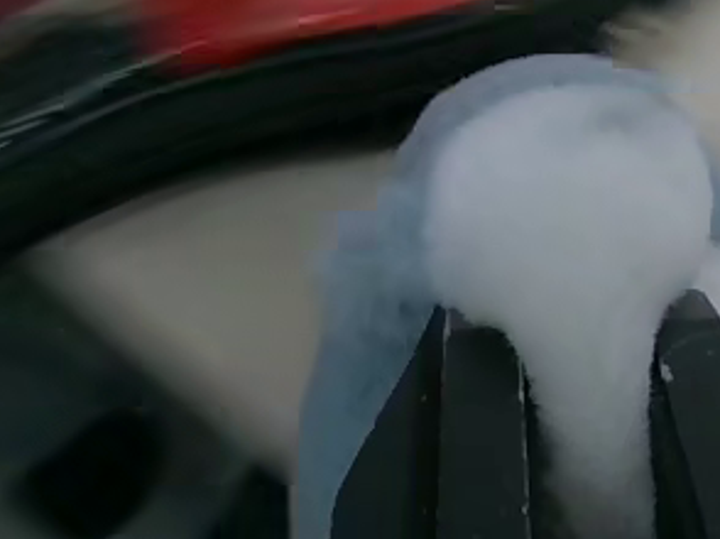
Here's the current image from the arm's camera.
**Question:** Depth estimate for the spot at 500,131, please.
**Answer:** 8.1 cm

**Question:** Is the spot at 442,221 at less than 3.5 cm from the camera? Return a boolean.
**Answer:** false

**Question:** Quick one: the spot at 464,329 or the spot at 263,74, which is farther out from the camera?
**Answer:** the spot at 263,74

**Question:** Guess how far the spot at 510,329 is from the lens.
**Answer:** 7.6 cm

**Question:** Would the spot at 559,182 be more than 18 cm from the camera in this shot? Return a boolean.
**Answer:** false

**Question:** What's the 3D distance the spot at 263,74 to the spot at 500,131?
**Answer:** 10.3 cm

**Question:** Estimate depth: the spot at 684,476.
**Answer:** 6.5 cm

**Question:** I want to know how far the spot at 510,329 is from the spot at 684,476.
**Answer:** 1.8 cm

